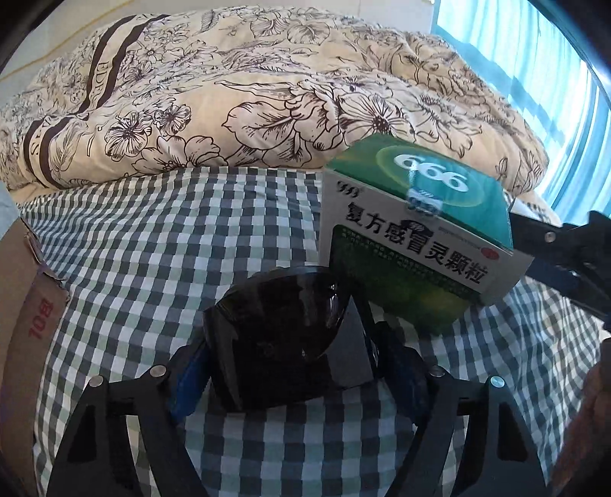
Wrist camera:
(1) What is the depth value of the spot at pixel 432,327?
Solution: The spot at pixel 432,327 sits about 11.7 centimeters away.
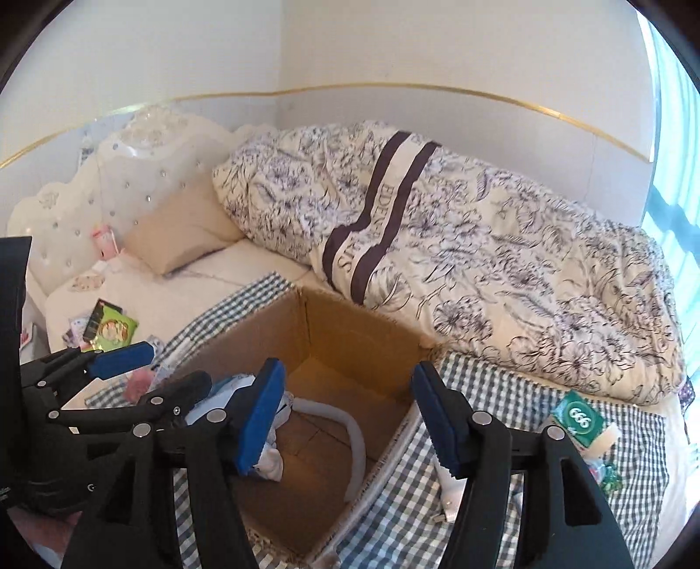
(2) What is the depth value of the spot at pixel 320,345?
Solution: The spot at pixel 320,345 sits about 42.7 centimeters away.
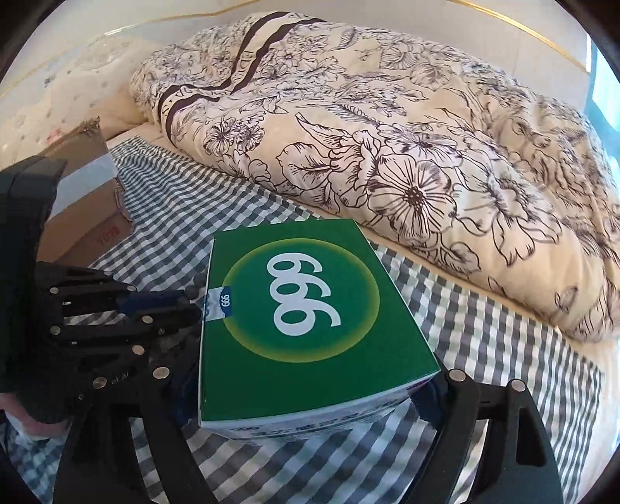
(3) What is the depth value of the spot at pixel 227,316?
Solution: The spot at pixel 227,316 sits about 7.7 centimeters away.
